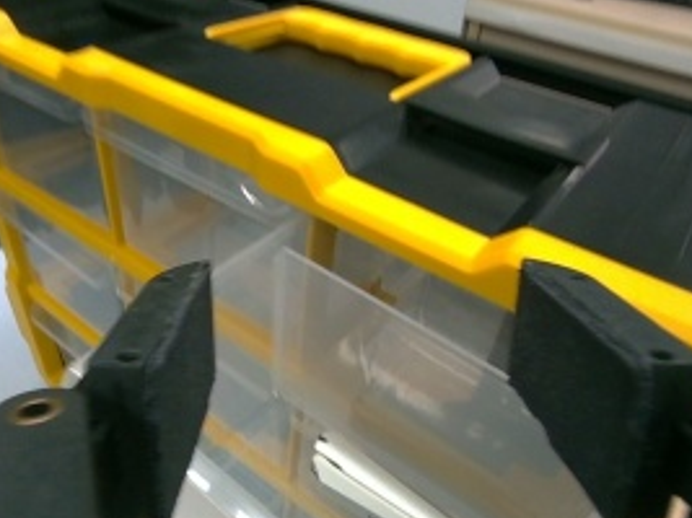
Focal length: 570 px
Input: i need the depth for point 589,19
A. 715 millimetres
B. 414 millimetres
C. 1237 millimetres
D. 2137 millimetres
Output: C. 1237 millimetres
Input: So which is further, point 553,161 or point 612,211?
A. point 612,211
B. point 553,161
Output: B. point 553,161
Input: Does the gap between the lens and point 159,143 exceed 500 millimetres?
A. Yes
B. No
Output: B. No
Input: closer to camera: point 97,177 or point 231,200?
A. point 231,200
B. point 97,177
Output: A. point 231,200
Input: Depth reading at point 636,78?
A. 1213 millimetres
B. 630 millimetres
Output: A. 1213 millimetres
